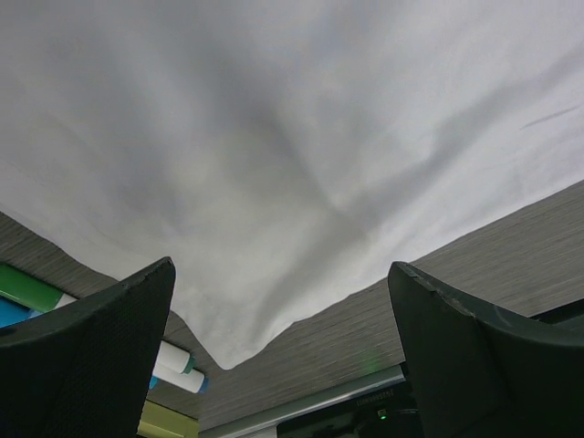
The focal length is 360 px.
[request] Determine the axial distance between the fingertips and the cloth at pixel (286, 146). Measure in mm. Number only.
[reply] 32
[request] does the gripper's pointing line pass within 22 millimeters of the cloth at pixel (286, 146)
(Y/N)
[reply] N.
